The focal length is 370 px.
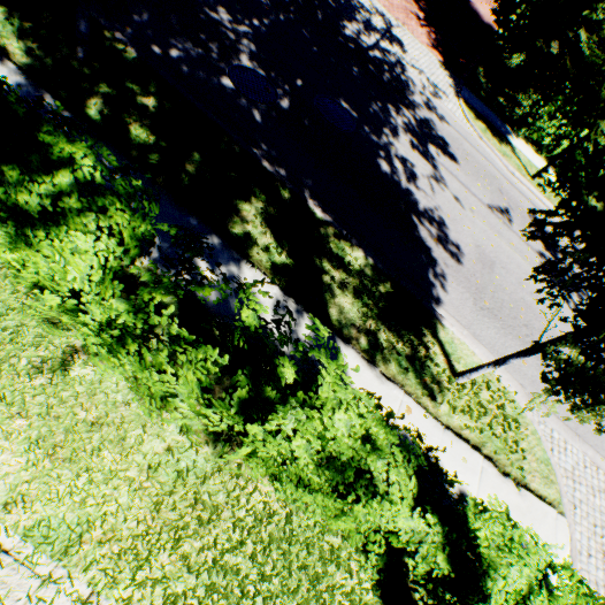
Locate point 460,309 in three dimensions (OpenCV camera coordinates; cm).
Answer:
(324, 19, 777)

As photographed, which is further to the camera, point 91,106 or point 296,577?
point 91,106

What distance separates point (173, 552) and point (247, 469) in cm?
105

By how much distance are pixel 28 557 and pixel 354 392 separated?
3101 millimetres

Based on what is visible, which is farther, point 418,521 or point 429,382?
point 429,382

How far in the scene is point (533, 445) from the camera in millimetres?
6590

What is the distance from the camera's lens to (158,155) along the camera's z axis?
5.56 m

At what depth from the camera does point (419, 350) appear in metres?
6.28

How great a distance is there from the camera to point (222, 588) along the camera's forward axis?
3382 mm

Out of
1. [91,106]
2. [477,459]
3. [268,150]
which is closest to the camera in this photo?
[91,106]

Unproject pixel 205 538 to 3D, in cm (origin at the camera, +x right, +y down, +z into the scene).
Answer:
(-99, 240, 352)

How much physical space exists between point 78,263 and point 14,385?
159 cm

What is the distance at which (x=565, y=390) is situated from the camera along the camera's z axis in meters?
4.30

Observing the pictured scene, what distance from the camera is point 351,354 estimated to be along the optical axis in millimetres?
5561

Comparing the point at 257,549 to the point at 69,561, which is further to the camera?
the point at 257,549

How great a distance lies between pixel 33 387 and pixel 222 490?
2157 millimetres

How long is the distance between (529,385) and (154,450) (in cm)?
728

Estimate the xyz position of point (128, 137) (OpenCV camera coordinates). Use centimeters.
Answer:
(-259, -242, 551)

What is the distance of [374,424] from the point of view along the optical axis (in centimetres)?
374

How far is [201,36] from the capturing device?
315 inches

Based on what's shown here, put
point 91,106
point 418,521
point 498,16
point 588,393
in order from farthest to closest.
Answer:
point 498,16
point 91,106
point 588,393
point 418,521

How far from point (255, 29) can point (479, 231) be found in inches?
292

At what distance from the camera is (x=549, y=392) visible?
4.62 meters
